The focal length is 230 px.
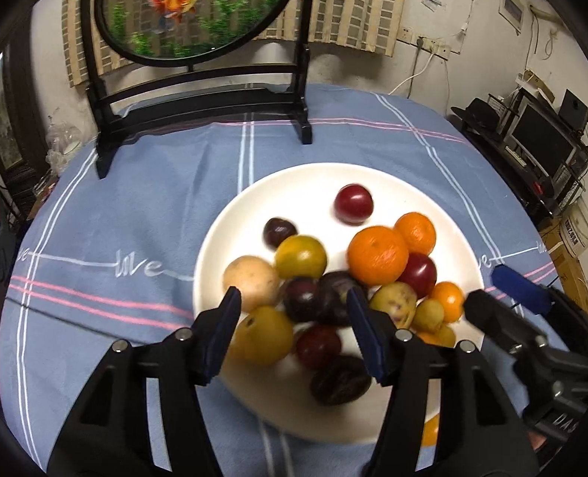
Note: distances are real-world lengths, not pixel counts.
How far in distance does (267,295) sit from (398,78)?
116.4 cm

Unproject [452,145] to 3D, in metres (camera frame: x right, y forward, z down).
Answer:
(0.325, 0.357, -0.186)

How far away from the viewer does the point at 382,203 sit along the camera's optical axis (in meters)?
0.24

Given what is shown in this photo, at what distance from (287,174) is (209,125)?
21.3 cm

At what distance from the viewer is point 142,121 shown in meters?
0.28

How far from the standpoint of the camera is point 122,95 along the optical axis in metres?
0.23

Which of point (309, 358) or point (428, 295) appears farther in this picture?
point (428, 295)

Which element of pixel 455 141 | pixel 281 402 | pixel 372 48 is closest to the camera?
pixel 281 402

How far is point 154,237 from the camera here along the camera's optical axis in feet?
0.65

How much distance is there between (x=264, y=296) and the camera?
14.9 centimetres

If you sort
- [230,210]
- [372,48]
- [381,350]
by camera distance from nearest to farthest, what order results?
[381,350] < [230,210] < [372,48]

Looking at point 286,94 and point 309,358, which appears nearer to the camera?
point 309,358

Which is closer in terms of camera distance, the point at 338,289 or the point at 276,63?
the point at 338,289

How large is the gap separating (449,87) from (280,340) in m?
1.40

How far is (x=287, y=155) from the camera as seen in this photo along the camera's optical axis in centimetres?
30.4

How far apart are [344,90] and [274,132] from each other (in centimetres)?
26.3

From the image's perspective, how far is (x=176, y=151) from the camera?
11.15 inches

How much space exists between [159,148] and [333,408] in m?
0.38

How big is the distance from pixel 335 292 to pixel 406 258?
0.06m

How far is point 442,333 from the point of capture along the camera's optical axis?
14.2 centimetres

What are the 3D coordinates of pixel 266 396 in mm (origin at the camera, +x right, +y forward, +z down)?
(-17, 120, 101)

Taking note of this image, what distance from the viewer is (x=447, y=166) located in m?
0.31

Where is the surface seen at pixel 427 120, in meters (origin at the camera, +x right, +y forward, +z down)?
(0.307, 0.409, -0.268)
